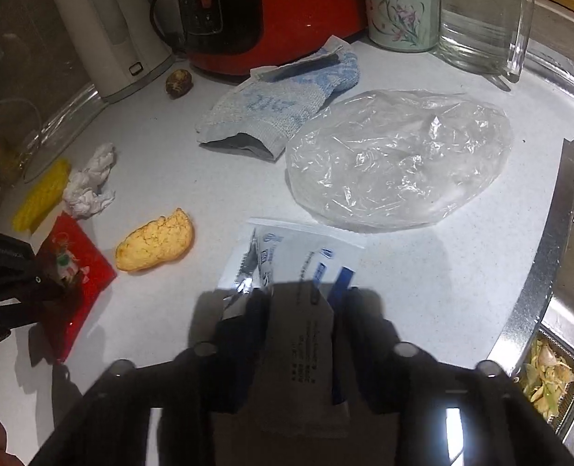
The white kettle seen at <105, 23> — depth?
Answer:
Around 9.0 inches
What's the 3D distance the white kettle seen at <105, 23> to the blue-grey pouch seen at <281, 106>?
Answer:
Around 11.2 inches
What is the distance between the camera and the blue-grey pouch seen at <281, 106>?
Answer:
Around 7.3 inches
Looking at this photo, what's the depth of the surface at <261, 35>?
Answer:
Around 8.6 inches
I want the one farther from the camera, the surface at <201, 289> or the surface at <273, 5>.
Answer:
The surface at <273, 5>
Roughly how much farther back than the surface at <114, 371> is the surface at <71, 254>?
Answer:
Around 4.6 inches
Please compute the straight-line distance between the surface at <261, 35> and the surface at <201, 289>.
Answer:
Around 8.9 inches
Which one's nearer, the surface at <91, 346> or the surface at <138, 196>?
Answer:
The surface at <91, 346>
